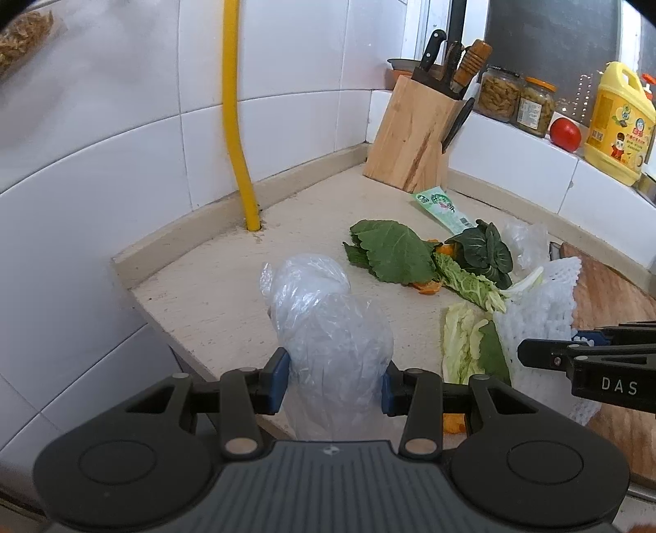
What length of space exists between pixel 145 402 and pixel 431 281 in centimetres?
31.5

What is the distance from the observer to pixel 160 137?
0.268 meters

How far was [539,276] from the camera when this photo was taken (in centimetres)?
33.2

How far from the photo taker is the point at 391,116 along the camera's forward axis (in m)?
0.478

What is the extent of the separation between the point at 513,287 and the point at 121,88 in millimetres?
495

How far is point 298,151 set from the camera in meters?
0.480

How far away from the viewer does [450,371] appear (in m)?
0.252

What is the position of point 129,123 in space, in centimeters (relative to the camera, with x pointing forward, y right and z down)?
(22.7, -20.2, -16.3)

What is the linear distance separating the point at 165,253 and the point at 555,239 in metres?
0.665

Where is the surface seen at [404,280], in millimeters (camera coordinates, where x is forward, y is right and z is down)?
(335, 82, -5)

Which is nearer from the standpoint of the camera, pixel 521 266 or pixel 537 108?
pixel 521 266

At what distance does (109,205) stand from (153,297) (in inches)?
4.48

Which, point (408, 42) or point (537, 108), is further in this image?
point (408, 42)

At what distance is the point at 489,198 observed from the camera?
54.3 cm

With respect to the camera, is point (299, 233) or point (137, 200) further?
point (299, 233)

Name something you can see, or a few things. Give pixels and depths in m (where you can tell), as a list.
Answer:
- crumpled clear plastic bag [323,324]
- yellow bottle [618,123]
- beige counter [213,295]: 0.308 m

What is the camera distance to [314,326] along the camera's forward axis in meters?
0.132

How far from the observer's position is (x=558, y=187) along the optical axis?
1.481 feet
